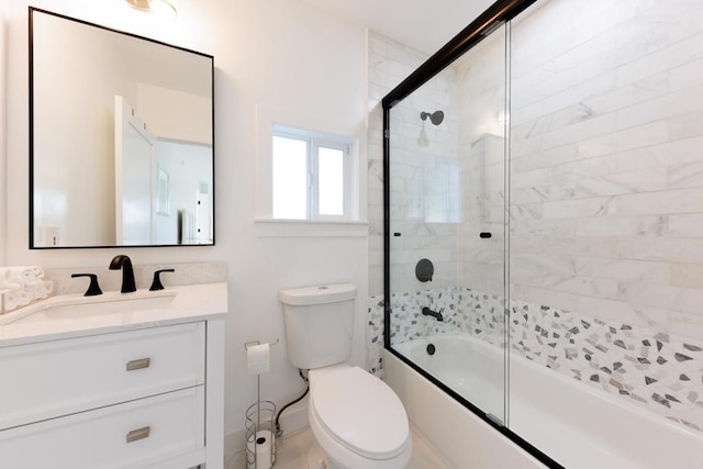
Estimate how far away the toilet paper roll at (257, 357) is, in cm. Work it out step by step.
Opposite edges: (258, 344), (258, 374)
Physical size ≈ 13.7 cm
Size in the image = 374 − 344 = 30 px
Focal length ≈ 270 px
Distance = focal length × physical size ÷ size in the image = 270 × 13.7 ÷ 30 = 123.3 cm
